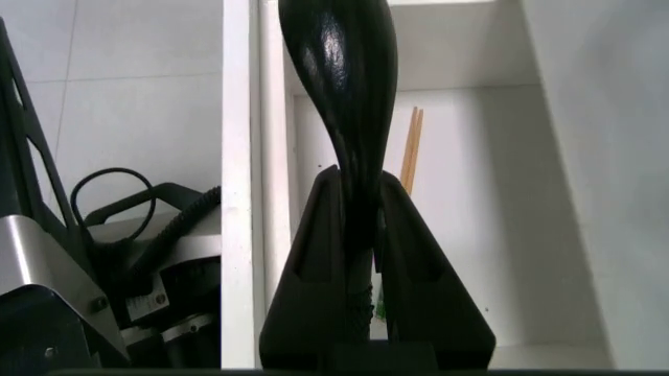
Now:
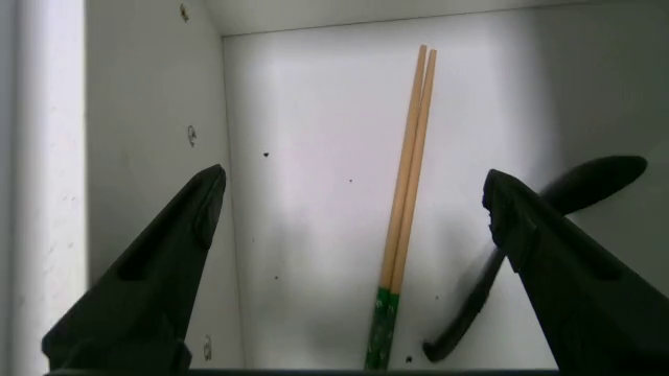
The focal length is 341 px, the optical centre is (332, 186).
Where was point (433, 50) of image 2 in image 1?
[421, 109]
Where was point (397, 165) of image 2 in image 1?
[400, 174]
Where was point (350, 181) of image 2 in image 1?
hidden
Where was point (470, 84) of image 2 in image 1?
[442, 129]
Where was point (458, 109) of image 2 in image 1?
[435, 143]
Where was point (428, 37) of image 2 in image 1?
[418, 102]
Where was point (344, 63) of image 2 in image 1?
hidden
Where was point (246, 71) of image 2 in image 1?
[312, 117]
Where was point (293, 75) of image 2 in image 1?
hidden
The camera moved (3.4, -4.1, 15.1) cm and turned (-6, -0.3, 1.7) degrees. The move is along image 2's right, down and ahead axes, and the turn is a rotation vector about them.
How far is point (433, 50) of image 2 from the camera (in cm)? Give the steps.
In image 1: (421, 109)
Lens distortion: small
With the camera's turn undone = (421, 109) rotated by (6, 0.3, -1.7) degrees = (423, 68)
Parallax in y = 68 - 50 = 18 px
Pixels from centre = 68 - 186 = -118 px
Depth = (focal length * move down - pixels from centre * move ahead) / parallax = (341 * (-4.1) - (-118) * 15.1) / 18 = (-1398.1 - (-1781.8)) / 18 = 383.7 / 18 = 21.3 cm
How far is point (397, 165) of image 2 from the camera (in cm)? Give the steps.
In image 1: (400, 174)
Lens distortion: small
With the camera's turn undone = (400, 174) rotated by (6, 0.3, -1.7) degrees = (402, 136)
Parallax in y = 136 - 165 = -29 px
Pixels from centre = 136 - 186 = -50 px
Depth = (focal length * move down - pixels from centre * move ahead) / parallax = (341 * (-4.1) - (-50) * 15.1) / (-29) = (-1398.1 - (-755)) / (-29) = -643.1 / (-29) = 22.2 cm
